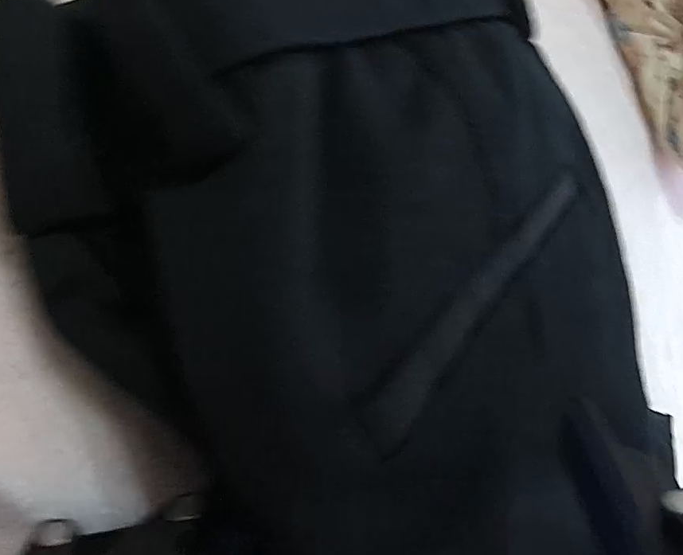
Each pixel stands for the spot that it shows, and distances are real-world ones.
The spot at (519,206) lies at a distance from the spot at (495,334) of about 0.037 metres.
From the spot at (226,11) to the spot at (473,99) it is 0.073 metres.
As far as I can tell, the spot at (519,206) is 0.128 metres from the camera.
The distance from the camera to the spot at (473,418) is 0.110 metres.
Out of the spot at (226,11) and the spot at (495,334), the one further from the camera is the spot at (495,334).
